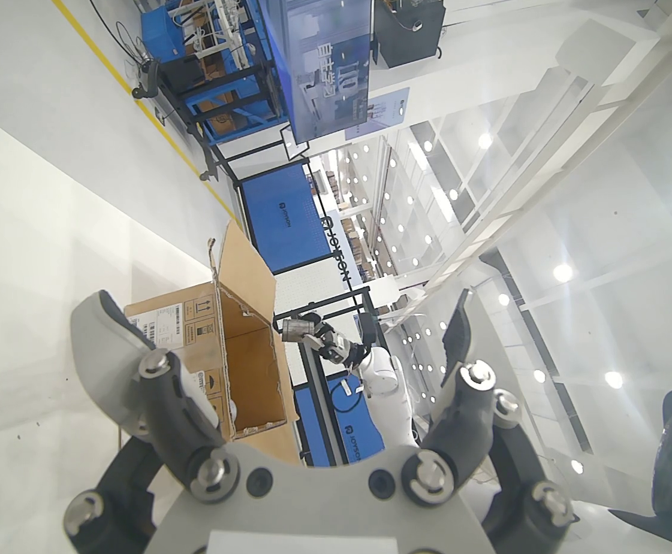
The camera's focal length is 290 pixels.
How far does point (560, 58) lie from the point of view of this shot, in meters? about 3.95 m
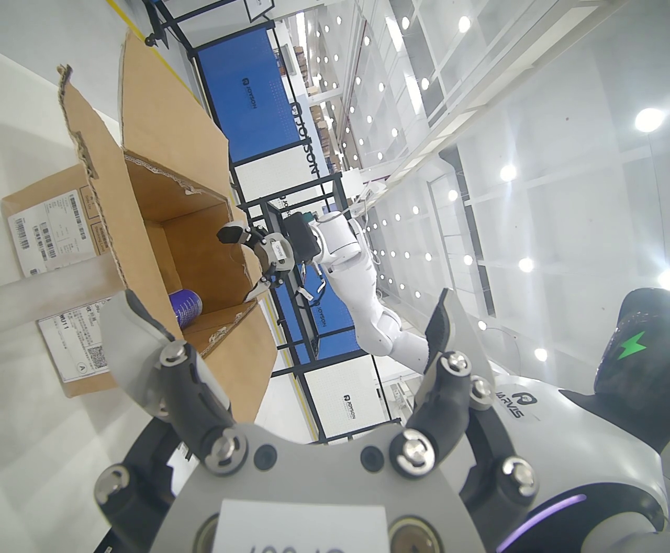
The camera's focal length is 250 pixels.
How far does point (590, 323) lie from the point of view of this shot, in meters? about 2.57 m
